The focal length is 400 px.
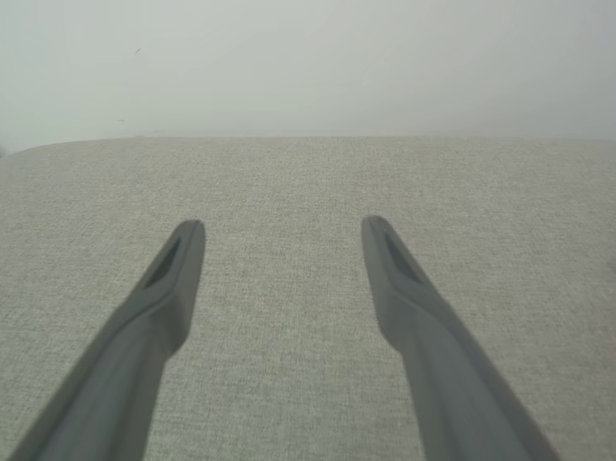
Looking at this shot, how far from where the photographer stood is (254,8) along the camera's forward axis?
504mm

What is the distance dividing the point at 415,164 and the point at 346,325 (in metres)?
0.184

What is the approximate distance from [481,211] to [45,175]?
0.377 meters

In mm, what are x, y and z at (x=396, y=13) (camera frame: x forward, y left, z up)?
(490, -115, 282)

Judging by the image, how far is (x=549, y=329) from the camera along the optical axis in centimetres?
19.6

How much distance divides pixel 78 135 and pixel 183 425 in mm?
648

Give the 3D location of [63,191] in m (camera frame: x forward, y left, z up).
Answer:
(0.327, 0.207, 0.033)

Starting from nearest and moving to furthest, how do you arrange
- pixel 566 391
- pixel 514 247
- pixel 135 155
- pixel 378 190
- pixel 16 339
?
1. pixel 566 391
2. pixel 16 339
3. pixel 514 247
4. pixel 378 190
5. pixel 135 155

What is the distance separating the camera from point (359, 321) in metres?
0.206

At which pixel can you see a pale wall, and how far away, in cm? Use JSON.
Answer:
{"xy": [304, 27], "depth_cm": 51.3}

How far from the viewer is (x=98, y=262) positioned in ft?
0.820

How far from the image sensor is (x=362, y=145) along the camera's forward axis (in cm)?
38.1

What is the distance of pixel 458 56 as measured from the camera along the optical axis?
0.515 meters

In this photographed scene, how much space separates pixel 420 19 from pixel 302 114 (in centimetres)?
20.8

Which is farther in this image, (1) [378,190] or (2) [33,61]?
(2) [33,61]

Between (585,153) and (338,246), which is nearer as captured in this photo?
(338,246)

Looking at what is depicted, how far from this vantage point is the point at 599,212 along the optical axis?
0.266m

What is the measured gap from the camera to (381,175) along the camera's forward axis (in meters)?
0.323
